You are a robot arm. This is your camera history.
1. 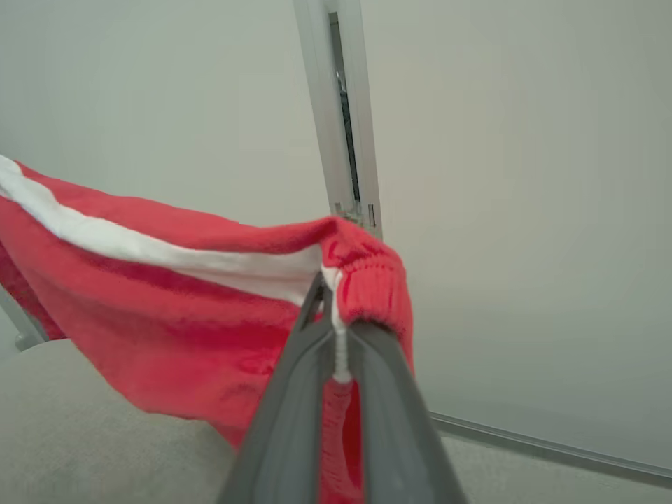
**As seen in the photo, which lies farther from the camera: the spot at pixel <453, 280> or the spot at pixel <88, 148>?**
The spot at pixel <88, 148>.

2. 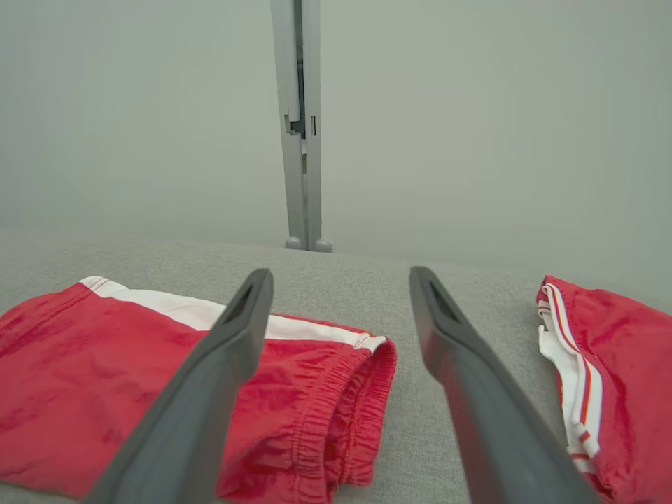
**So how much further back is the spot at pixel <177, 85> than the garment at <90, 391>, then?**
44.7 cm.

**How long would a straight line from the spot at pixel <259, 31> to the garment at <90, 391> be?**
61.7 cm.

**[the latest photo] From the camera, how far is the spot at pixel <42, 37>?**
67.6 cm.

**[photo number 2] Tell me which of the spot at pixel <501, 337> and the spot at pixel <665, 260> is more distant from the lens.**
The spot at pixel <665, 260>.

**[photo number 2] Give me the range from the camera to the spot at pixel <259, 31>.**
60.6 cm.

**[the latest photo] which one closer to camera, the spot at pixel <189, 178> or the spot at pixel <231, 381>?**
The spot at pixel <231, 381>.

